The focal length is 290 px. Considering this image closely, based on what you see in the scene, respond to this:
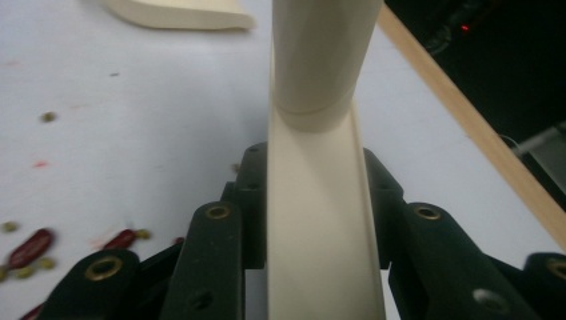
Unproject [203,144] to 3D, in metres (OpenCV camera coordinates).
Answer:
(-0.043, -0.008, 0.160)

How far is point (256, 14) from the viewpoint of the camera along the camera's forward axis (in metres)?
0.245

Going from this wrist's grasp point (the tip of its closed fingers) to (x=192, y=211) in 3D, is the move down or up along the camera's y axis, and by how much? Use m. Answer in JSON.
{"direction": "down", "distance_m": 0.018}

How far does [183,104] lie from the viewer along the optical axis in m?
0.169

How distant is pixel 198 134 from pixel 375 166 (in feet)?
0.346

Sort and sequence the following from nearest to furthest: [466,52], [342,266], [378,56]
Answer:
[342,266] → [378,56] → [466,52]

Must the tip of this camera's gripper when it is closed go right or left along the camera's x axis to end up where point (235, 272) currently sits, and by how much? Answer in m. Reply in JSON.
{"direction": "left", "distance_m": 0.018}

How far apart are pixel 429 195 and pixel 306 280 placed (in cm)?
17.2

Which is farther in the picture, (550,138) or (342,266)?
(550,138)

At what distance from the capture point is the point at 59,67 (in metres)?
0.151

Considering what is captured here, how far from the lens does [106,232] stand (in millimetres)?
120

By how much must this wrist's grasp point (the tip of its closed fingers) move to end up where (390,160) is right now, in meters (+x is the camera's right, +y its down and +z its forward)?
(0.070, -0.006, 0.100)

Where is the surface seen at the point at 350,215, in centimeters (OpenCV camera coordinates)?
(1.8, 1.5, 7.7)

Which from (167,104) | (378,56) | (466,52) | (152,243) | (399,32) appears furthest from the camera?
(466,52)

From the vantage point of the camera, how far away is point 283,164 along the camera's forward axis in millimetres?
86

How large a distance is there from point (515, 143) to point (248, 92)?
5.083 ft

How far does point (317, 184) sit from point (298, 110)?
0.025 metres

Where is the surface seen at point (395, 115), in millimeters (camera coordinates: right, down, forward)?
(95, -37, 244)

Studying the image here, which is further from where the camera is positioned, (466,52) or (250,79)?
(466,52)

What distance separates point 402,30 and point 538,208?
0.855ft

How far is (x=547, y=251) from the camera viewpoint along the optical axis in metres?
0.227

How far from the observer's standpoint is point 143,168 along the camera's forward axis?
0.140 meters

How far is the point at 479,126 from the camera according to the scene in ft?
1.075

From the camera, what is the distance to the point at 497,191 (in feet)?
0.797

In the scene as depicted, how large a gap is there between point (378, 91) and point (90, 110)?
21.3 centimetres

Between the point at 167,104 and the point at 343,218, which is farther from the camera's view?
the point at 167,104

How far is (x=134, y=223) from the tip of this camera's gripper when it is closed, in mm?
78
